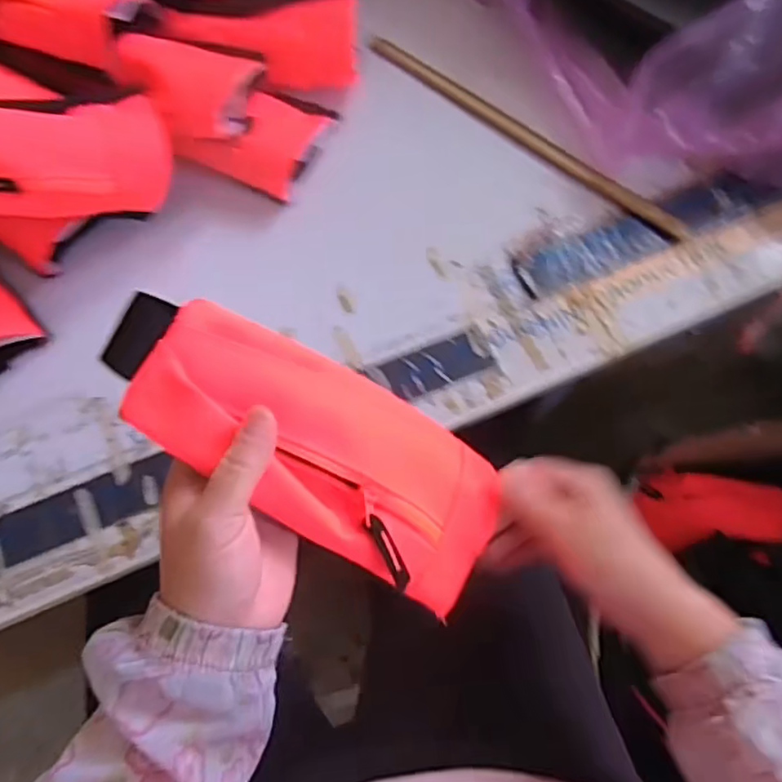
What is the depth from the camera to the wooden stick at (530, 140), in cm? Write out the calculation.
Opposite edges: (372, 40), (688, 238)
Actual span across the view ≈ 33.1 cm
Span in the image = √((688 − 372)² + (238 − 40)²) = 373 px
Focal length ≈ 650 px
Distance from the camera = focal length × actual span ÷ span in the image = 650 × 33.1 ÷ 373 = 57.7 cm
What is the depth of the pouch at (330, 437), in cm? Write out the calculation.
Opposite edges: (118, 326), (487, 543)
Actual span across the view ≈ 23.6 cm
Span in the image = √((487 − 118)² + (543 − 326)²) = 428 px
Distance from the camera = focal length × actual span ÷ span in the image = 650 × 23.6 ÷ 428 = 35.8 cm
